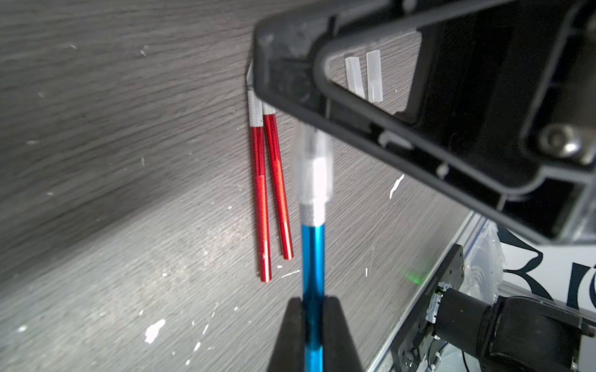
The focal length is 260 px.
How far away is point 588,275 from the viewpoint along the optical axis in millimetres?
505

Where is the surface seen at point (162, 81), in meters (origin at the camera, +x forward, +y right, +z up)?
(0.124, -0.064, 0.047)

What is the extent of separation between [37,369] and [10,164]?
7.8 centimetres

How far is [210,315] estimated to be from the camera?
160mm

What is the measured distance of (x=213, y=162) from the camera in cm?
14.7

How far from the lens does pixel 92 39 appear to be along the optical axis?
4.17 inches

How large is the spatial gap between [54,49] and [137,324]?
11.8 centimetres

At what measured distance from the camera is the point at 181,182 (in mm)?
137

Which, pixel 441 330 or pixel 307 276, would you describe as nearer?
pixel 307 276

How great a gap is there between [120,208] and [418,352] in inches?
14.44

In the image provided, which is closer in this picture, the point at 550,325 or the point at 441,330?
the point at 550,325

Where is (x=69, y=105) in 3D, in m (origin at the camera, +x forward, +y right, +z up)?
(0.105, -0.091, 0.030)

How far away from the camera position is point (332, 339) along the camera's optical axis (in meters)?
0.075

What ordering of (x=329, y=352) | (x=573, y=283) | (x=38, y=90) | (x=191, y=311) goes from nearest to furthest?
(x=329, y=352) → (x=38, y=90) → (x=191, y=311) → (x=573, y=283)

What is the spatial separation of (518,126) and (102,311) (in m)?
0.166

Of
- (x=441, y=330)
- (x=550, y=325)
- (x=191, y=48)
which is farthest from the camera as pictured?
(x=441, y=330)

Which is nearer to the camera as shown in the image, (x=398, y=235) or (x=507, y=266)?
(x=398, y=235)

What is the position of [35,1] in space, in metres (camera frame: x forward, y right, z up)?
(0.094, -0.095, 0.063)

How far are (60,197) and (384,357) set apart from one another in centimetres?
33.4

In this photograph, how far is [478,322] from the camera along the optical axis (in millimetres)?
311

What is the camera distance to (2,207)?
0.326 ft

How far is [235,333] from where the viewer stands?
0.174 meters

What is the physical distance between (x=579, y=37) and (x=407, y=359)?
37.1 centimetres
